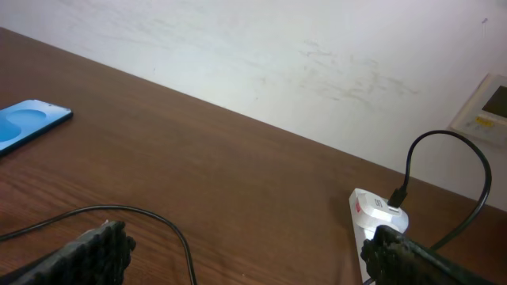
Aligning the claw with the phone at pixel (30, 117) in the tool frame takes 332 millimetres left and 54 millimetres down.
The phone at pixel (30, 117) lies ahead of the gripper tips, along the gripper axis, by 287 millimetres.
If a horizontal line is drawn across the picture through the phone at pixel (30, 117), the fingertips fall below it.
